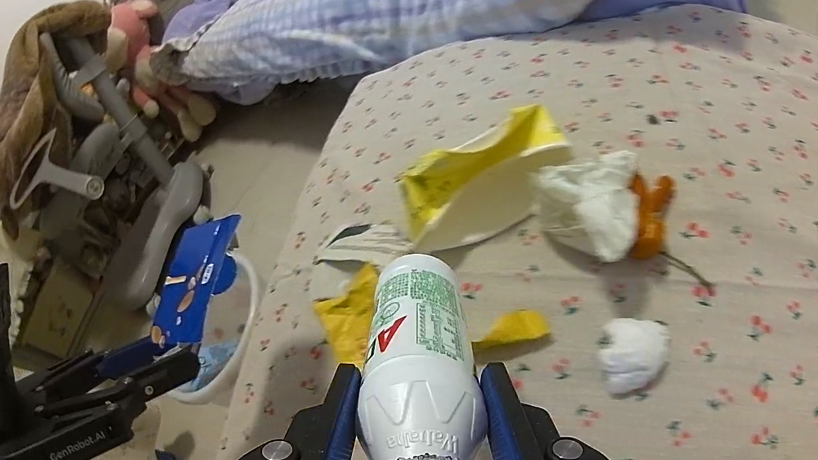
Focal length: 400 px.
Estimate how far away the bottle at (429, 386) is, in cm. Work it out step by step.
Actual span ≈ 3.3 cm
Edge pixels: (357, 397), (478, 379)
Span in the image = √((478 − 357)² + (397 − 379)²) = 122 px
Distance from the camera = focal length × actual span ÷ span in the image = 400 × 3.3 ÷ 122 = 10.8 cm
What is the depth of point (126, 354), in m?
0.213
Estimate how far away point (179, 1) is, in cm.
117.5
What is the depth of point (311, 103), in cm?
122.2
